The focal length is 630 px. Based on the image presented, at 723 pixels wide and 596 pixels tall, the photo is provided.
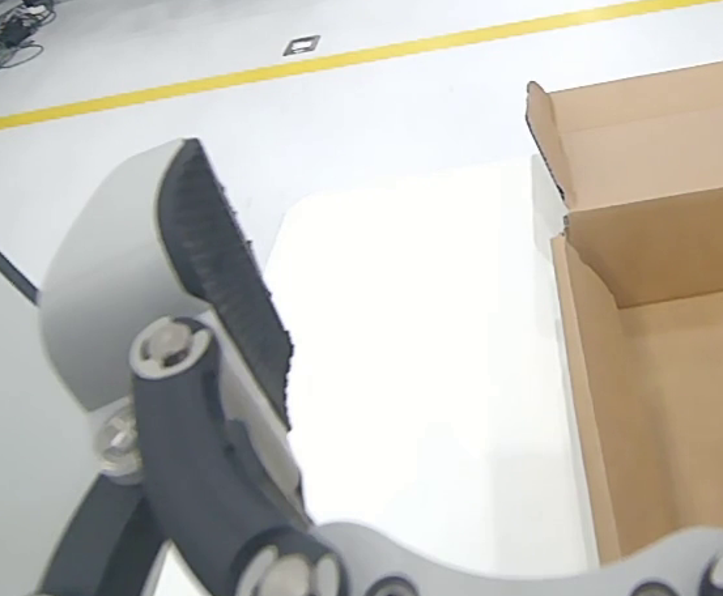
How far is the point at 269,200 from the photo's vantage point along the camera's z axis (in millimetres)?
1753

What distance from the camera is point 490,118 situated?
167.7 centimetres

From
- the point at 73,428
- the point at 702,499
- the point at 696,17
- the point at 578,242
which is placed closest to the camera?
the point at 702,499

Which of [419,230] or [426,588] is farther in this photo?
[419,230]

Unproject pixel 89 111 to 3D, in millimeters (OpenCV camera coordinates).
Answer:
(-967, -669, 2415)

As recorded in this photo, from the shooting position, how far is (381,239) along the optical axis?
467mm

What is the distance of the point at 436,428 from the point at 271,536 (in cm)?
29.2

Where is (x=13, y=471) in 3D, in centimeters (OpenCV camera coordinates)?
(-27.2, 13.4, 59.9)

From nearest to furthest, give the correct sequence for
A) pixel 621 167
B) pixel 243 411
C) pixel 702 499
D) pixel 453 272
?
1. pixel 243 411
2. pixel 702 499
3. pixel 621 167
4. pixel 453 272

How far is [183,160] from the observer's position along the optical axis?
10.4cm

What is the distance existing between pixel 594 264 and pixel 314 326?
0.616 feet

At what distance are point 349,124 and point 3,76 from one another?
1851 millimetres

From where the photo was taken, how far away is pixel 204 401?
8.4 centimetres

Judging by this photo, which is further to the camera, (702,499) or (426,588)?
(702,499)

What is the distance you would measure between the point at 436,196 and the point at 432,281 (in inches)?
3.32

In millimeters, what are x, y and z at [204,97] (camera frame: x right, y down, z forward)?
(-538, -683, 2227)

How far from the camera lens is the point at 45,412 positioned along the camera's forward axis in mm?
640

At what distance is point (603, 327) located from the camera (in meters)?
0.300

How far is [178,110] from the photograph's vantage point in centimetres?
221.7

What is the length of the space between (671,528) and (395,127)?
5.350ft

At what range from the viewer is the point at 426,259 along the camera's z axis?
0.441 meters

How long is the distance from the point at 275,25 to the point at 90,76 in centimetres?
74.5

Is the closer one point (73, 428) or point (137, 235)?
point (137, 235)
